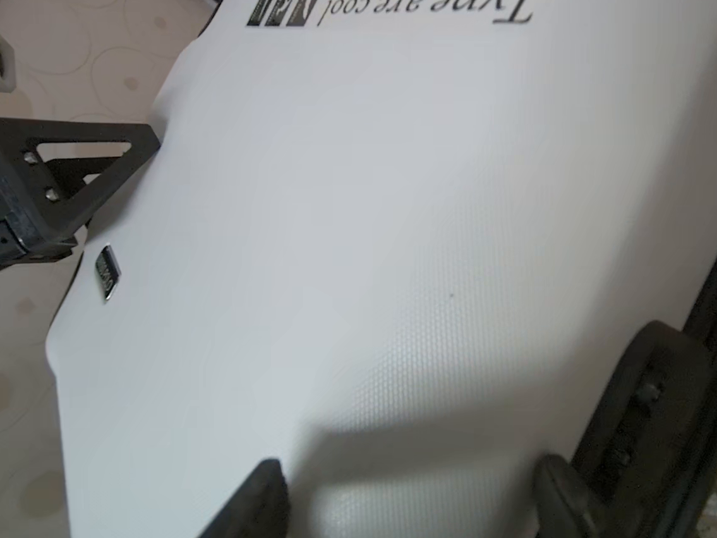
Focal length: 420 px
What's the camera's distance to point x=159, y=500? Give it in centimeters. 15.4 centimeters
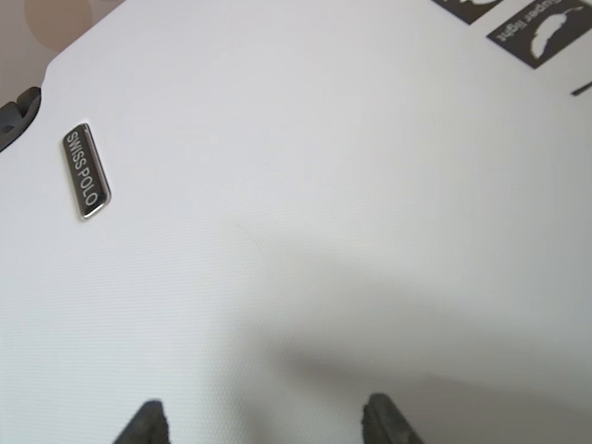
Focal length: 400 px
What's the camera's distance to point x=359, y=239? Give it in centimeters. 13.0 centimeters
